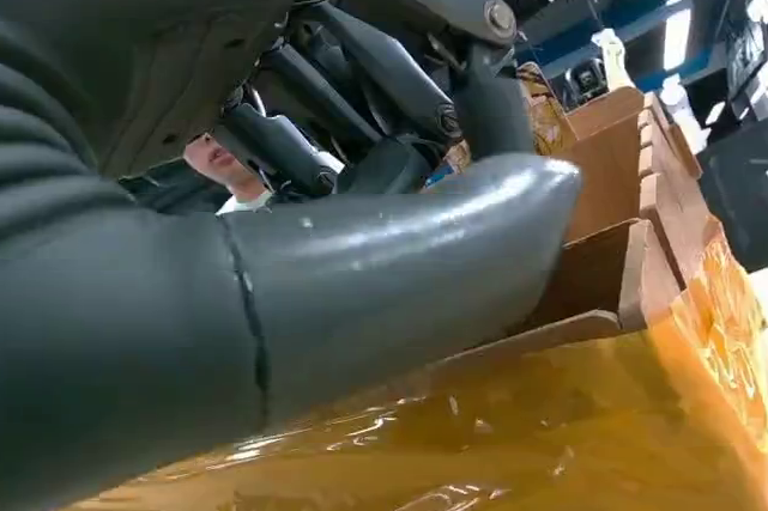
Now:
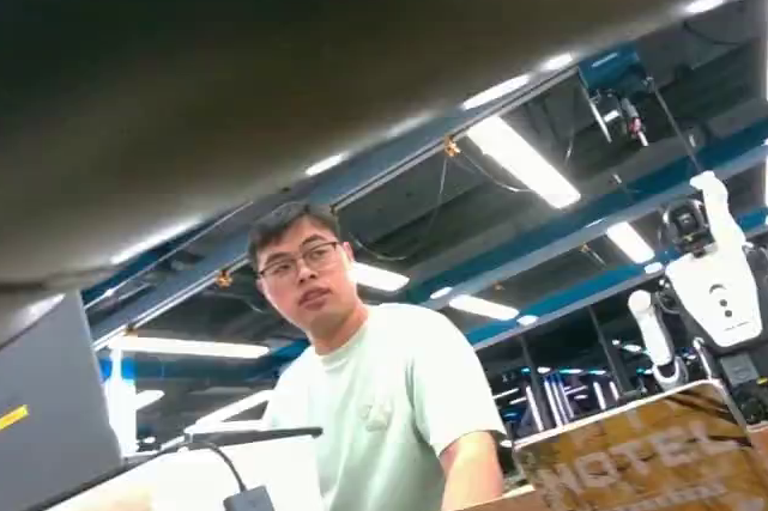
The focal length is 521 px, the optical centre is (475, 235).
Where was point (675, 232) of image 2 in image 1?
[576, 89]
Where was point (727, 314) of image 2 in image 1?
hidden
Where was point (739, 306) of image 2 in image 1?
hidden
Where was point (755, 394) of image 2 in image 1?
hidden
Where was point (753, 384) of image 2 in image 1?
hidden
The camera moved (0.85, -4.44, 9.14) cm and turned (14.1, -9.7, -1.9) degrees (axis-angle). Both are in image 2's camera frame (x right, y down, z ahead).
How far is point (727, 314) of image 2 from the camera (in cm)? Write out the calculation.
In image 1: hidden, so can't triangulate
Estimated depth ≈ 175.6 cm
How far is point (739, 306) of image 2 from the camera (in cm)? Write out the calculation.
In image 1: hidden, so can't triangulate
Estimated depth ≈ 174.0 cm
